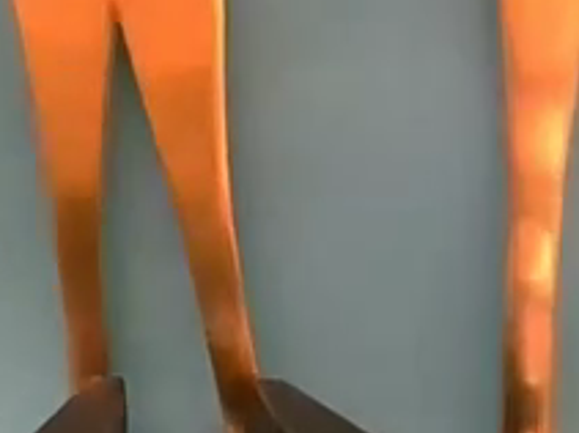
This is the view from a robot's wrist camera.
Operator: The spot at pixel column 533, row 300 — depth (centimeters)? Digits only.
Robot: 11.4
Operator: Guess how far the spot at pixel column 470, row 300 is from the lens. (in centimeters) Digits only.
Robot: 11.6
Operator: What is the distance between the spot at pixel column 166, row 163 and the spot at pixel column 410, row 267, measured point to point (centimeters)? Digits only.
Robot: 3.3
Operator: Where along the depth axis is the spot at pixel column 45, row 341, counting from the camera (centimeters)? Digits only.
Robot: 11.7
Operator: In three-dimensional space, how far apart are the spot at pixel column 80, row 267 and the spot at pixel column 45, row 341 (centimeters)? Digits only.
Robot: 1.3
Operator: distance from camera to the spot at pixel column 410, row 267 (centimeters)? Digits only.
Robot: 11.5
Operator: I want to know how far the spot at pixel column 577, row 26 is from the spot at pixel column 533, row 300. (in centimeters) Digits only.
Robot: 3.2
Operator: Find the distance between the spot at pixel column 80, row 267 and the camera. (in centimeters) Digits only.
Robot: 11.4
